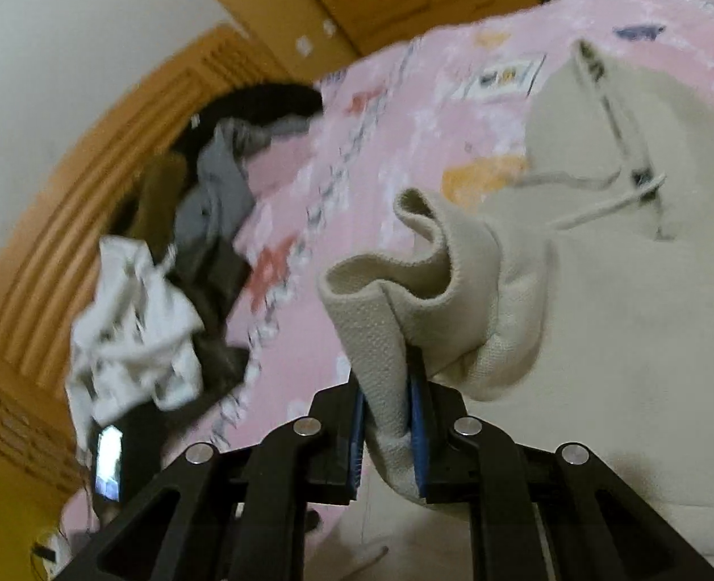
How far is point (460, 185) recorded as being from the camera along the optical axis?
424 mm

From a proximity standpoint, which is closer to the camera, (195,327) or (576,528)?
(576,528)

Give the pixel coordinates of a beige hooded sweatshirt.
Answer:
(642,328)

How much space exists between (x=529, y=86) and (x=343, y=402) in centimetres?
59.4

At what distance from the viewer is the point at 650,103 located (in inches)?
10.58

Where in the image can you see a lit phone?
(108, 463)

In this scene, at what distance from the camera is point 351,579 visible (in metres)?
0.222

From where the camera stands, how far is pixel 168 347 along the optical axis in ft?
1.610

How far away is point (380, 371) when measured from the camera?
0.336 ft

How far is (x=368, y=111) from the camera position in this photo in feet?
2.476

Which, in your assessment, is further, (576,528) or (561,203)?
(561,203)

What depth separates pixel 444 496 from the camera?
69 mm

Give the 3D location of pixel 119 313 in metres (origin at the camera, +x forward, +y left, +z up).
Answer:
(0.573, 0.466, -0.048)

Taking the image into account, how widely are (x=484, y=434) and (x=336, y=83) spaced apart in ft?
4.014

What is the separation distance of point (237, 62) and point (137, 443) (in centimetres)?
131.5

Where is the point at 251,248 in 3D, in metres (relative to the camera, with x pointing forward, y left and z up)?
(0.674, 0.210, 0.081)

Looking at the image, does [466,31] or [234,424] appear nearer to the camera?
[234,424]

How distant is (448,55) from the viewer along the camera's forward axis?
2.378ft

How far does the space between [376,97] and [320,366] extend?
2.275 ft

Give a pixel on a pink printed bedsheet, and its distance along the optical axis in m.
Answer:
(386, 107), 0.707 m
